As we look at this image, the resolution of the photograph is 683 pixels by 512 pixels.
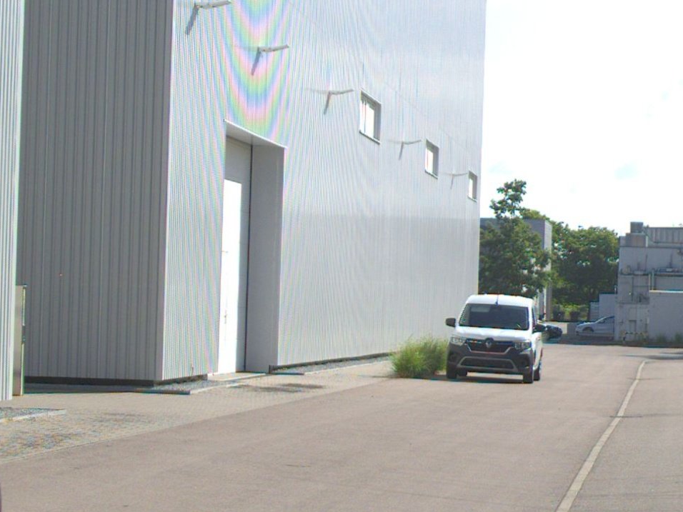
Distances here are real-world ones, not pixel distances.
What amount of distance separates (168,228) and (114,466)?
1658 centimetres

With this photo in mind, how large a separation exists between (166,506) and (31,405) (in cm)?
1104

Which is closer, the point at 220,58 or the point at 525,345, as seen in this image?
the point at 220,58

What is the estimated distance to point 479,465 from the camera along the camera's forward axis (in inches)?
920

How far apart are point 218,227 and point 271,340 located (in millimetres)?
8965

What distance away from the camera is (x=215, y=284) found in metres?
39.2

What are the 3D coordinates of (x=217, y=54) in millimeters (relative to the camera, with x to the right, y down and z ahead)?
(-1945, -3146, 38726)

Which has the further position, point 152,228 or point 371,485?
point 152,228

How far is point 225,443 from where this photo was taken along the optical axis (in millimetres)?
24517

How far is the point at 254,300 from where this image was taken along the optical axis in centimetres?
4610

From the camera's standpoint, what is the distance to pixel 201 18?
123 feet

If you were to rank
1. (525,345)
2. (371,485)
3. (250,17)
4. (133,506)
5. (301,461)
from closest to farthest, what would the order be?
(133,506)
(371,485)
(301,461)
(250,17)
(525,345)

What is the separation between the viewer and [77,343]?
3730cm

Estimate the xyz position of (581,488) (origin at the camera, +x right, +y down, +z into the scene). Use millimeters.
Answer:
(2137, 2048, 21642)

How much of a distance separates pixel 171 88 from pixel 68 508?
2042 cm

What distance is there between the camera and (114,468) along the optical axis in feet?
67.8

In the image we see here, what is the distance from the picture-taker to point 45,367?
34254mm

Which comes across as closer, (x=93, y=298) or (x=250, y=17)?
(x=93, y=298)

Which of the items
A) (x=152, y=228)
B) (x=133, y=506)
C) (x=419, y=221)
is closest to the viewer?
(x=133, y=506)

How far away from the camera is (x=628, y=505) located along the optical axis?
19697 mm

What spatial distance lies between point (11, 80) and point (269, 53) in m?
16.5

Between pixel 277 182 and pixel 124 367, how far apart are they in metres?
11.4

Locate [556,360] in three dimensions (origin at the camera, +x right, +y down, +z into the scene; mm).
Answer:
(4469, 2165, 50678)
